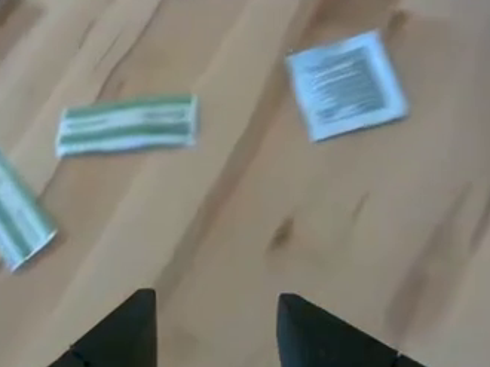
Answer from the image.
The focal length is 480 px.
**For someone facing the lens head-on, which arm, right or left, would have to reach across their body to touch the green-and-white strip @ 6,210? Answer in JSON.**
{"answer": "left"}

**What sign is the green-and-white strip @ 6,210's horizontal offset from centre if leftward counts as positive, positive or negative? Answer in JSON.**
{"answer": "positive"}

